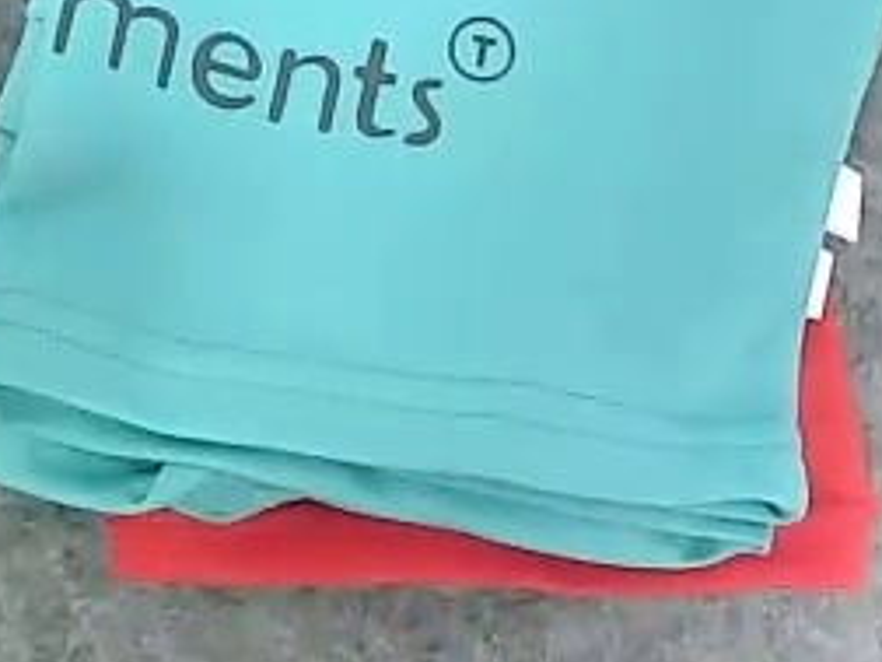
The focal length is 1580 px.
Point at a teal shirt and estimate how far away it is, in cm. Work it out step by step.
Position in the image: (446, 141)
Edge pixels: (11, 62), (850, 150)
Apparent size = sqrt((850 - 11)**2 + (150 - 62)**2) = 844 px
Physical size ~ 14.4 cm
Depth = focal length * physical size / apparent size = 1580 * 14.4 / 844 = 27.0 cm
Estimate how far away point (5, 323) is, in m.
0.250
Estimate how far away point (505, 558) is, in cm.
28.4
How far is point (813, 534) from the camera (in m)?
0.296
